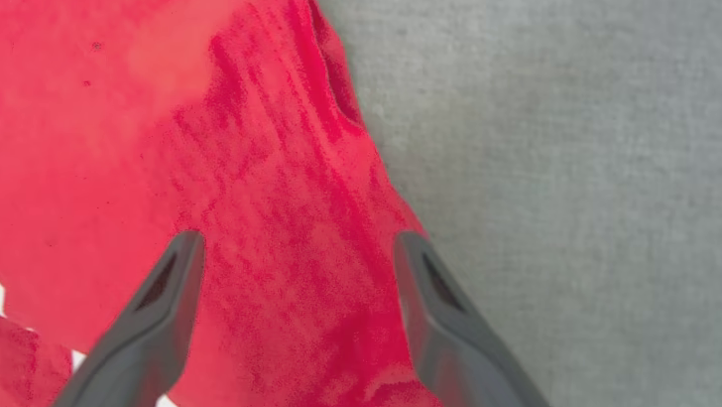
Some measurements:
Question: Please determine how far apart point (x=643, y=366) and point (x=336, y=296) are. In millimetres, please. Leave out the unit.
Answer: 111

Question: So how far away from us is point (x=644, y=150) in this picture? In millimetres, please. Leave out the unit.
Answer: 178

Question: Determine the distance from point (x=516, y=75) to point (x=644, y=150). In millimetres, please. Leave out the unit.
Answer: 50

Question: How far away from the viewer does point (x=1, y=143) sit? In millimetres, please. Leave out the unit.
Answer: 166

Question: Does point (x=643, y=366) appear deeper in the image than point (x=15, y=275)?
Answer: Yes

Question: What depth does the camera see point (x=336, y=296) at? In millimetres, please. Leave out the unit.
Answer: 168

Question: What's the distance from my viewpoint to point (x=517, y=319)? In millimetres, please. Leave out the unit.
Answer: 181

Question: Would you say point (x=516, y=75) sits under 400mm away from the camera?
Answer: Yes

